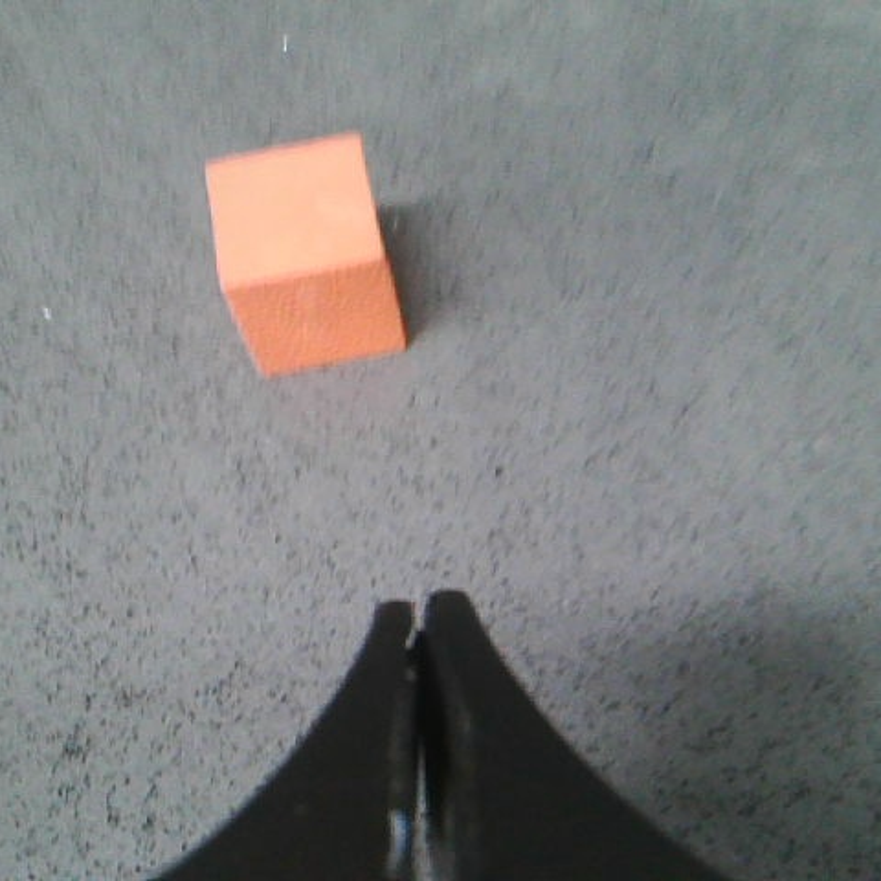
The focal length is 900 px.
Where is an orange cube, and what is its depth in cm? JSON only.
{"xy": [305, 279], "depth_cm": 31.3}
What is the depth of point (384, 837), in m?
0.07
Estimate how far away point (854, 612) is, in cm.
29.3
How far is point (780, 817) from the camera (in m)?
0.27
